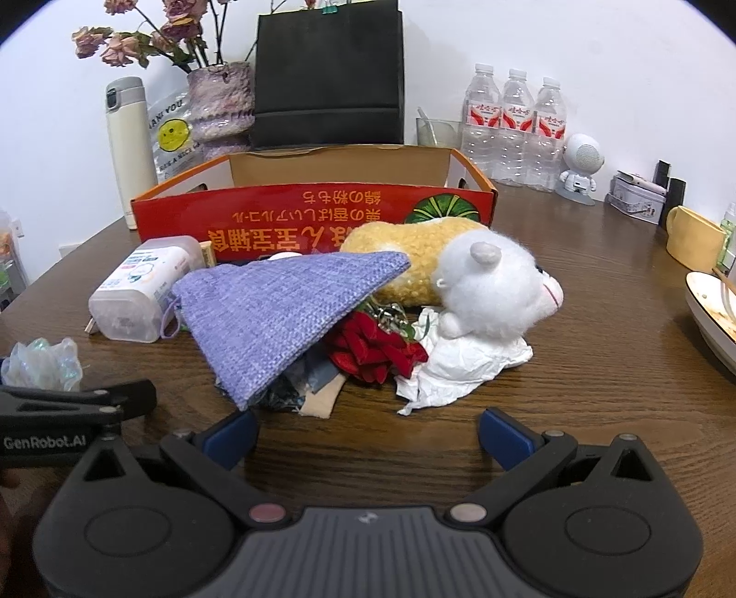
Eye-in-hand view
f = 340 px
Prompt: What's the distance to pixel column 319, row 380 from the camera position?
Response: 16.2 centimetres

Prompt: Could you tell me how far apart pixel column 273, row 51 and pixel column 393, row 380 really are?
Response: 57.2 centimetres

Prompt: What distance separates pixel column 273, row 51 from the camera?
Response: 40.9 centimetres

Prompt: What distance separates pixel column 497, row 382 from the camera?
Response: 17.8 centimetres

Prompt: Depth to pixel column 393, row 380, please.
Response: 18.0 centimetres

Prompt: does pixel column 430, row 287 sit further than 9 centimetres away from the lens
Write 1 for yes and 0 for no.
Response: 1

